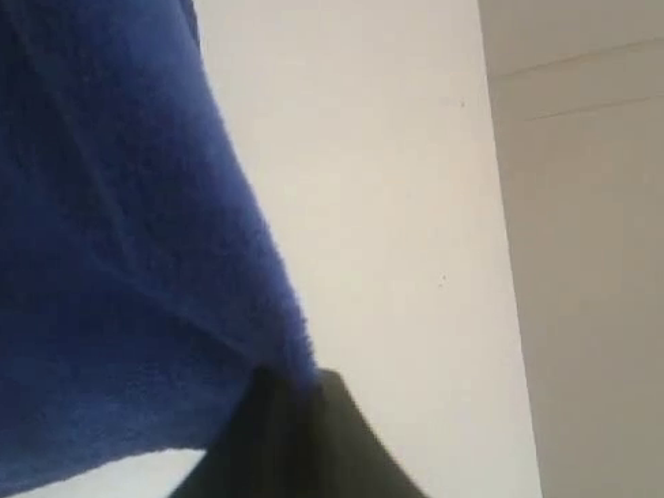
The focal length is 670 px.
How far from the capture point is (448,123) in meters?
0.443

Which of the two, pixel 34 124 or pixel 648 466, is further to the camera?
pixel 648 466

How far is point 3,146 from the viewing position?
0.582 ft

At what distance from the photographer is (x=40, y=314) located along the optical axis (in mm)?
180

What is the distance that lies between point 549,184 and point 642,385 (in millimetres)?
271

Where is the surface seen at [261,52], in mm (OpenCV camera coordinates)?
(-33, -94, 318)

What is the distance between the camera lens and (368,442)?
91 mm

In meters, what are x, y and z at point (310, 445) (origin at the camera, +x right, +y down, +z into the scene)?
(-0.003, 0.027, 0.093)

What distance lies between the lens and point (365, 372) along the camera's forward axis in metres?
0.363

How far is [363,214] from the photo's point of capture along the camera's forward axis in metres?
0.370

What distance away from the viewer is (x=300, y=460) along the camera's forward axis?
0.330ft

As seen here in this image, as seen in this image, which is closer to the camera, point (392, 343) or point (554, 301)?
point (392, 343)

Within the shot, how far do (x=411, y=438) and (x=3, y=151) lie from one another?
28.5cm

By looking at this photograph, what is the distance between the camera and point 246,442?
0.290ft

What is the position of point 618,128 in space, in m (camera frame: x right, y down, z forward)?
(0.333, -0.141, 0.807)

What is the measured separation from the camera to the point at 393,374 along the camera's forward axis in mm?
381

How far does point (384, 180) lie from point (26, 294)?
24.1cm

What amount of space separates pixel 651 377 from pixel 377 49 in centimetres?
63.8

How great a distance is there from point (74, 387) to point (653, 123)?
0.761 metres

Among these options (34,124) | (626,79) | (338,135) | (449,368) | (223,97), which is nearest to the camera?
(34,124)

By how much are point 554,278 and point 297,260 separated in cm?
64.4

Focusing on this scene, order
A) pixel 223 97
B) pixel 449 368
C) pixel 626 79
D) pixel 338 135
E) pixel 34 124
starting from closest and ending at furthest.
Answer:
pixel 34 124, pixel 223 97, pixel 338 135, pixel 449 368, pixel 626 79

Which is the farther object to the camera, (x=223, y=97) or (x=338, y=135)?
(x=338, y=135)
